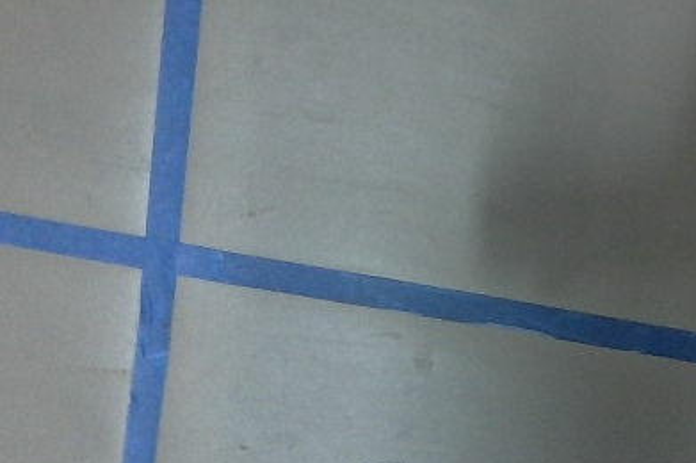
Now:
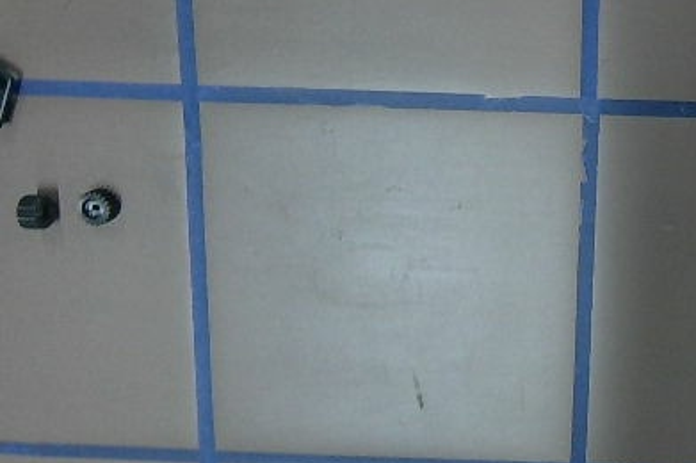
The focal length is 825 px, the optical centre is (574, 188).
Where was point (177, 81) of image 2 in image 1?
[142, 232]
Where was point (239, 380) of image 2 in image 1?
out of view
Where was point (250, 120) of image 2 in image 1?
[272, 322]
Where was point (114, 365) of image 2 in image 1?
out of view
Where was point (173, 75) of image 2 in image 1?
[129, 218]
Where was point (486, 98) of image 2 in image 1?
out of view
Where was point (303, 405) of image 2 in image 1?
out of view
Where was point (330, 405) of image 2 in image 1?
out of view
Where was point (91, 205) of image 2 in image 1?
out of view
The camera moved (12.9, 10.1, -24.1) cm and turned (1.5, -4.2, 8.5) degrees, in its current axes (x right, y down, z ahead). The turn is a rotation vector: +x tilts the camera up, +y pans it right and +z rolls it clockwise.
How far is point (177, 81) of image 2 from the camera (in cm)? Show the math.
In image 1: (142, 232)
Lens distortion: small
Corrected for the turn = (142, 232) rotated by (-1.5, 4.2, -8.5) degrees = (227, 309)
Parallax in y = 309 - 81 = 228 px
Pixels from centre = 309 - 188 = 121 px
Depth = (focal length × move down - pixels from centre × move ahead) / parallax = (825 × 10.1 - 121 × (-24.1)) / 228 = (8332.5 - (-2916.1)) / 228 = 11248.6 / 228 = 49.3 cm
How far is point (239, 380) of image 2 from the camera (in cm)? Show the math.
In image 1: out of view, so can't triangulate
Depth ≈ 52.9 cm
